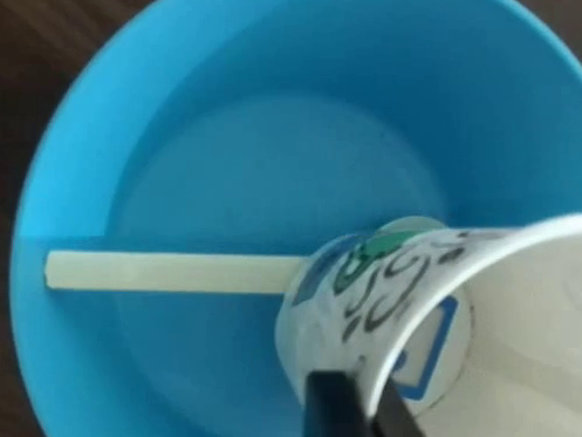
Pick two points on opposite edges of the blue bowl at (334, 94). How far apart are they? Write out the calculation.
True size ≈ 16.1 cm
Edge pixels: (18, 361), (532, 14)
Size in the image = √((532 - 18)² + (361 - 14)²) = 620 px
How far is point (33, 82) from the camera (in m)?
0.274
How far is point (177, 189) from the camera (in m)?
0.282
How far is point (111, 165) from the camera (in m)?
0.253
